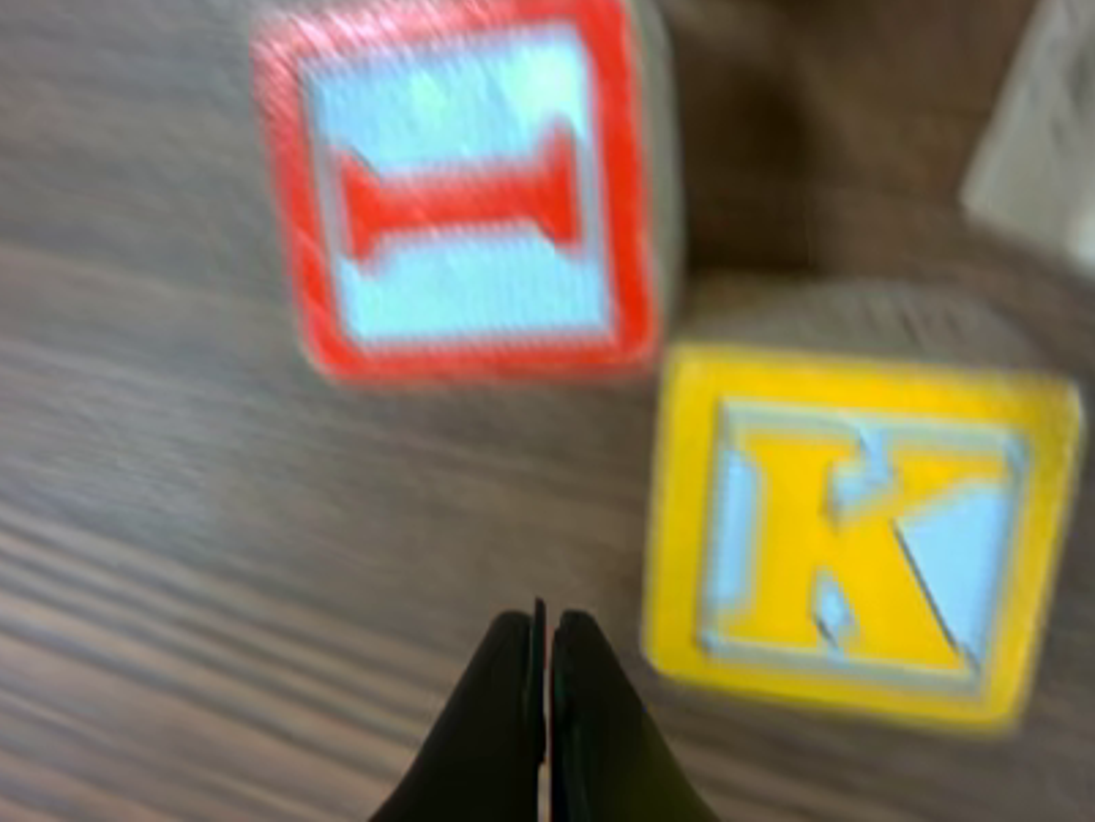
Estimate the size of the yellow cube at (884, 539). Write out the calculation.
True size ≈ 3.0 cm
Opposite edges: (654, 514), (1059, 558)
Apparent size = √((1059 − 654)² + (558 − 514)²) = 407 px
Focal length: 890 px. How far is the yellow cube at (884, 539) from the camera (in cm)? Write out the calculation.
Distance from the camera = focal length × true size ÷ apparent size = 890 × 3.0 ÷ 407 = 6.6 cm
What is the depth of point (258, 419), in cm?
11.2
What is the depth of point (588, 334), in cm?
6.8
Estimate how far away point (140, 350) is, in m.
0.113
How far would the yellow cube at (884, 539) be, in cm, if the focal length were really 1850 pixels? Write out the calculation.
Distance from the camera = focal length × true size ÷ apparent size = 1850 × 3.0 ÷ 407 = 13.6 cm
